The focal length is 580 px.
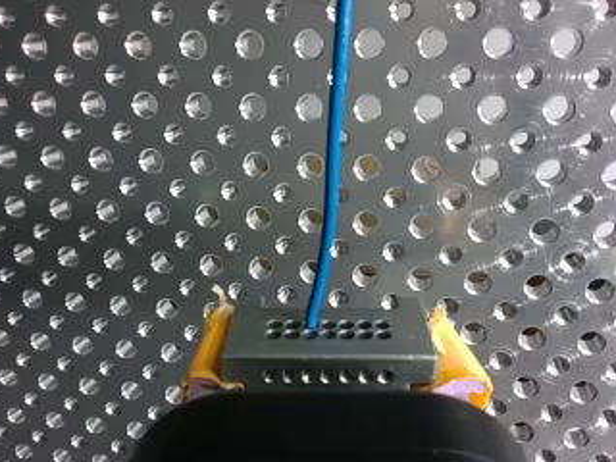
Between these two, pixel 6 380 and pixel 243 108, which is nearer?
pixel 243 108

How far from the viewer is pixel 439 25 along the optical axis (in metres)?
0.183

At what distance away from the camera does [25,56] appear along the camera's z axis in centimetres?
21.4

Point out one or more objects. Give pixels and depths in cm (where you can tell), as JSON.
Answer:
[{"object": "dark connector", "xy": [330, 345], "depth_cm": 11.7}, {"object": "blue cable", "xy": [333, 145]}]

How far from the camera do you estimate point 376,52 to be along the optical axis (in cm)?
19.0

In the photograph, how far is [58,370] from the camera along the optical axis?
0.838 feet

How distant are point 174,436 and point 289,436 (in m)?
0.017

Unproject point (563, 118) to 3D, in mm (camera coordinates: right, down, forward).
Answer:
(81, -36, 184)

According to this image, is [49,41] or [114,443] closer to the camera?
[49,41]

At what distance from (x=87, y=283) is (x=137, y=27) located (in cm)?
10.3

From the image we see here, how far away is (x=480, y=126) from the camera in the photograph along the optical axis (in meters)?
0.190

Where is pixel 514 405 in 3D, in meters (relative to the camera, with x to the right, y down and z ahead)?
(0.078, 0.066, 0.217)

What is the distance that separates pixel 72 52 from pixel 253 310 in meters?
0.134

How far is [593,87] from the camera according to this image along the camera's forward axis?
0.590ft

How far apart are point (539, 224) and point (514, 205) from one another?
1.1 cm

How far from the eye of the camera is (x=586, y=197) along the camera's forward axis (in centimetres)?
19.0

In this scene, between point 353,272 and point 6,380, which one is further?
point 6,380

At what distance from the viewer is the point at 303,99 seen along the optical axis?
19.8cm
